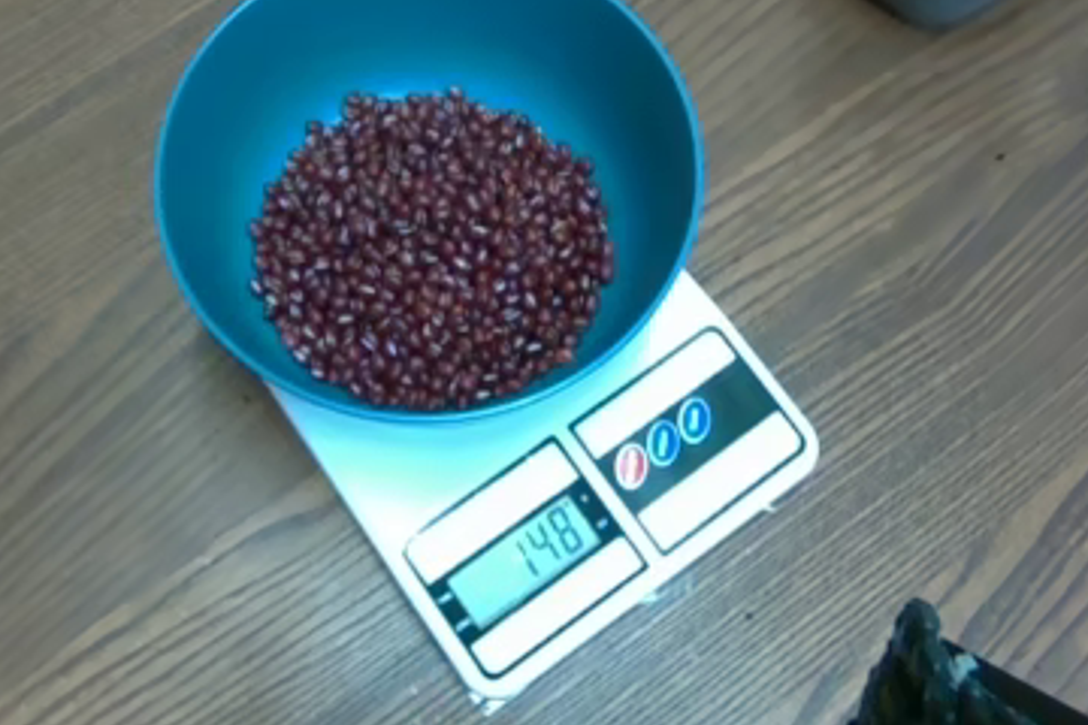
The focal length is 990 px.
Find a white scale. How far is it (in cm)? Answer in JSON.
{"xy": [539, 509], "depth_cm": 34.4}
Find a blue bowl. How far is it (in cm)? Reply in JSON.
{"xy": [418, 13], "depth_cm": 35.1}
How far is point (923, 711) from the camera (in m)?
0.086
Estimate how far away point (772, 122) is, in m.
0.415
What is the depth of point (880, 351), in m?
0.377
